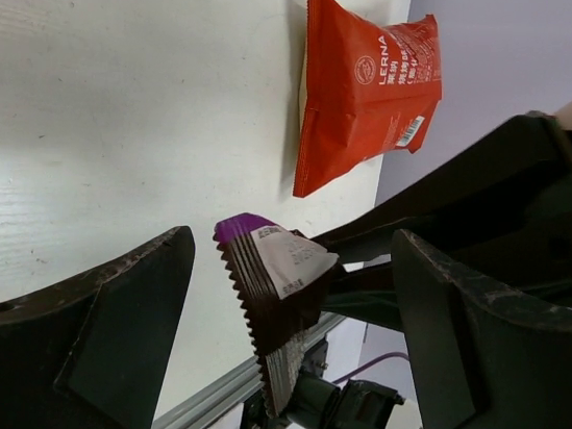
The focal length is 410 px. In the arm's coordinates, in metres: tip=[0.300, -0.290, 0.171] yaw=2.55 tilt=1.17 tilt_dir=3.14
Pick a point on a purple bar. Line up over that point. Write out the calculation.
Purple bar: pixel (276, 280)
Going straight down, the gripper lands at: (44, 178)
Error right in the picture: about -0.021 m (as if seen from straight overhead; perspective puts the point's pixel right of the landing spot)
Error up in the picture: about -0.005 m
Picture right, in the arm's axes = (cos(yaw), sin(yaw)) = (cos(2.55), sin(2.55)) = (-0.830, 0.558)
Picture up, in the arm's axes = (-sin(yaw), cos(yaw)) = (-0.558, -0.830)
Move = error right * picture right + error up * picture up = -0.021 * (-0.830, 0.558) + (-0.005) * (-0.558, -0.830) = (0.020, -0.008) m
Goal = tip + move = (0.300, -0.290) + (0.020, -0.008) = (0.320, -0.298) m
Length of the move = sqrt(0.020^2 + (-0.008)^2) = 0.022 m
Lined up to begin with (within 0.02 m)? 0.022 >= 0.02, so no
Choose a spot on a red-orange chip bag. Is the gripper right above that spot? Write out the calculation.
Red-orange chip bag: pixel (359, 82)
Going straight down, the gripper lands at: (44, 178)
Error right in the picture: about 0.256 m
Error up in the picture: about 0.030 m
Picture right, in the arm's axes = (cos(yaw), sin(yaw)) = (cos(2.55), sin(2.55)) = (-0.830, 0.558)
Picture up, in the arm's axes = (-sin(yaw), cos(yaw)) = (-0.558, -0.830)
Move = error right * picture right + error up * picture up = 0.256 * (-0.830, 0.558) + 0.030 * (-0.558, -0.830) = (-0.229, 0.118) m
Goal = tip + move = (0.300, -0.290) + (-0.229, 0.118) = (0.071, -0.172) m
Length of the move = sqrt((-0.229)^2 + 0.118^2) = 0.258 m
Lined up (within 0.02 m)? 0.258 >= 0.02, so no
